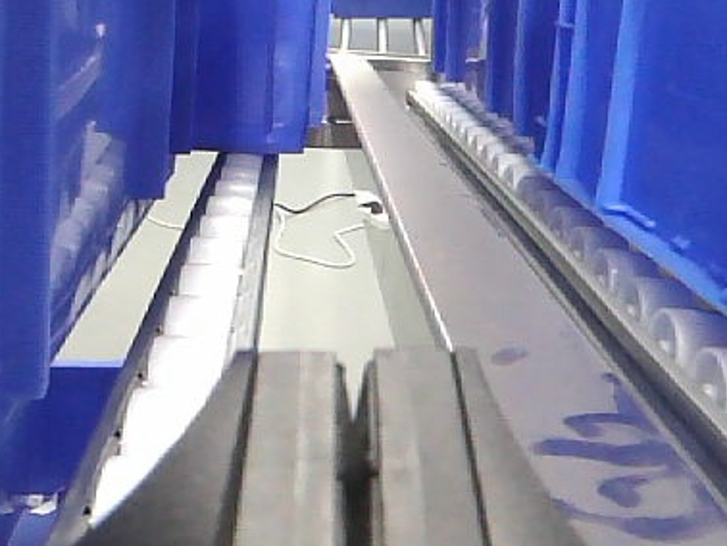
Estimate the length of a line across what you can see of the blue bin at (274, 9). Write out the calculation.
True size ≈ 7.7 cm
Endpoints: (201, 1), (327, 15)
Size in pixels = sqrt((327 - 201)^2 + (15 - 1)^2) = 127 px
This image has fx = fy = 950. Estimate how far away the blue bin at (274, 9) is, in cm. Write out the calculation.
Distance from the camera = focal length * true size / size in pixels = 950 * 7.7 / 127 = 57.6 cm
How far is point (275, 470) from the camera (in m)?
0.085
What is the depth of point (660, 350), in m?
0.340
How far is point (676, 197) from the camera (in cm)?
36.9
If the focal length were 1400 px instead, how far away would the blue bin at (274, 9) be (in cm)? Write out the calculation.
Distance from the camera = focal length * true size / size in pixels = 1400 * 7.7 / 127 = 84.9 cm
